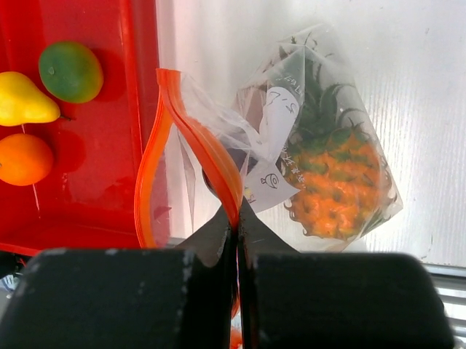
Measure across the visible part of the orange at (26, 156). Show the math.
Real size ≈ 7.4 cm
Edges: (26, 134), (26, 185)
Size in pixels = 185 - 134 = 51 px
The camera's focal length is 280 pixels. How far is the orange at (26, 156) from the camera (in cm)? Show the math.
Distance from the camera = focal length × real size / size in pixels = 280 × 7.4 / 51 = 40.6 cm
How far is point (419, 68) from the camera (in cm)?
29.8
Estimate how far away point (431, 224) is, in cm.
32.6
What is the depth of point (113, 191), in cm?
43.1
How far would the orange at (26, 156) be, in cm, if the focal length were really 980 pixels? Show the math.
Distance from the camera = focal length × real size / size in pixels = 980 × 7.4 / 51 = 142.2 cm
